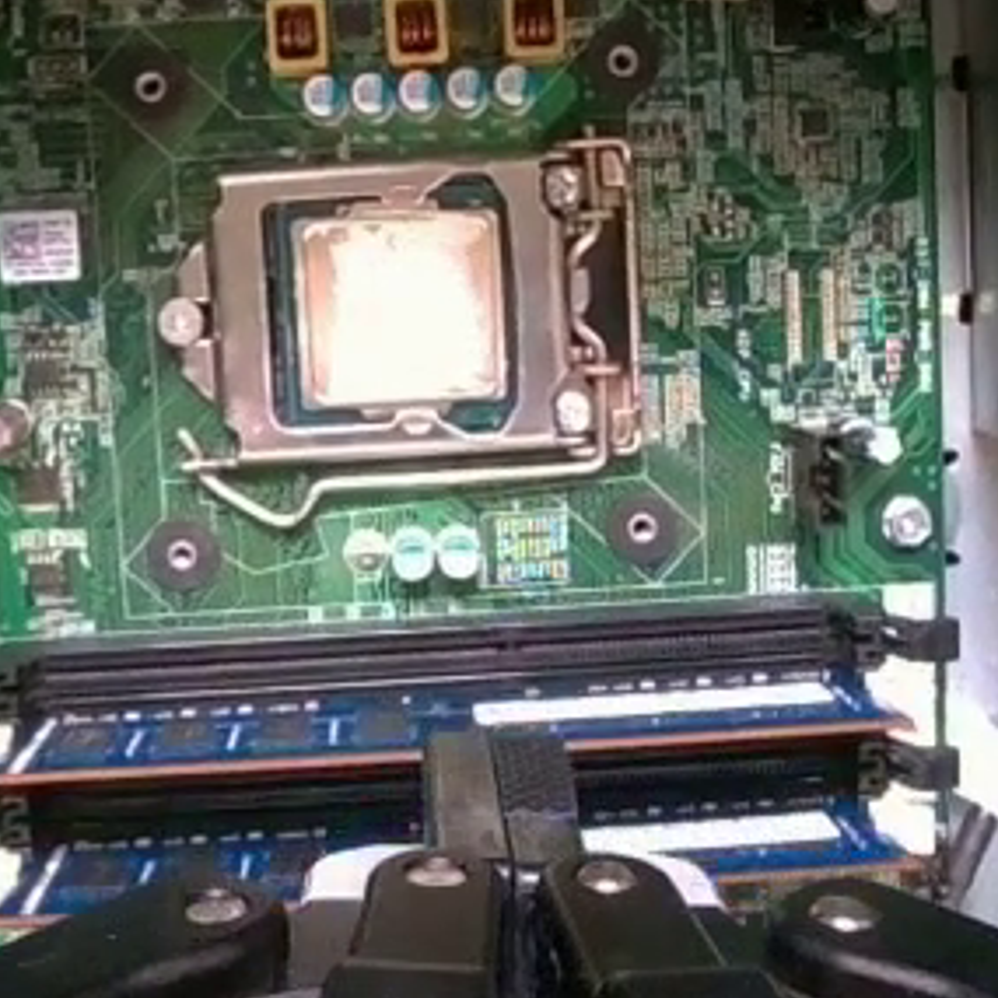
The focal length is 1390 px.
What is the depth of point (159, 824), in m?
0.21
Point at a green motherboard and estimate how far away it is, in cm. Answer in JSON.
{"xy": [323, 166], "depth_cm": 21.8}
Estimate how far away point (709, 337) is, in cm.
22.4
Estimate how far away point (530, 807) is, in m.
0.15
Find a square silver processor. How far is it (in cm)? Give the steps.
Position in the image: (400, 288)
Edge pixels: (295, 308), (502, 308)
Size in the image = 502 - 295 = 207 px
Real size: about 3.3 cm
Depth = focal length * real size / size in the image = 1390 * 3.3 / 207 = 22.2 cm
